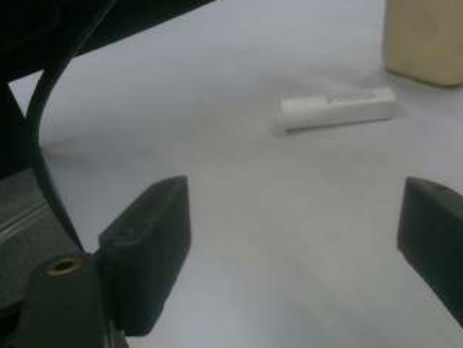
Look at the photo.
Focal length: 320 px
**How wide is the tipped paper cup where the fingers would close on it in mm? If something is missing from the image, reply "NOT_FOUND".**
NOT_FOUND

